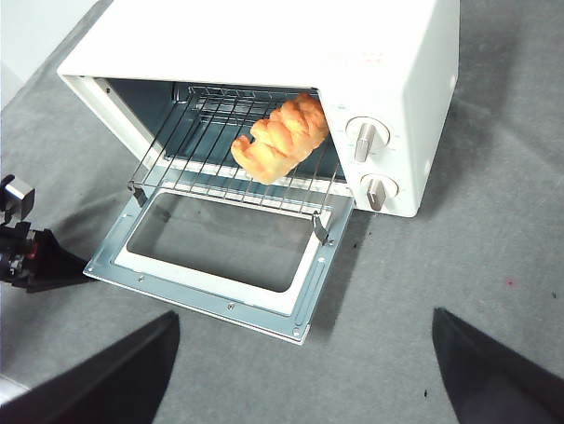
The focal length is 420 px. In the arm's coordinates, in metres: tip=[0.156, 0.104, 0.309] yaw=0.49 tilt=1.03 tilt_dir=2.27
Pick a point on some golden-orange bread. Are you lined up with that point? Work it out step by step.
Golden-orange bread: at (286, 137)
Going straight down, the gripper lands: below the image
Gap right in the image ~ -0.072 m
Gap up in the image ~ 0.255 m
Image right, in the arm's axes = (cos(yaw), sin(yaw)) = (cos(0.49), sin(0.49)) = (0.882, 0.471)
Image up, in the arm's axes = (-sin(yaw), cos(yaw)) = (-0.471, 0.882)
Move = gap right * image right + gap up * image up = -0.072 * (0.882, 0.471) + 0.255 * (-0.471, 0.882) = (-0.184, 0.191) m
Goal = tip + move = (0.156, 0.104) + (-0.184, 0.191) = (-0.028, 0.295) m
Distance to move = sqrt((-0.184)**2 + 0.191**2) = 0.265 m
Lined up (within 0.02 m)? 0.265 >= 0.02, so no
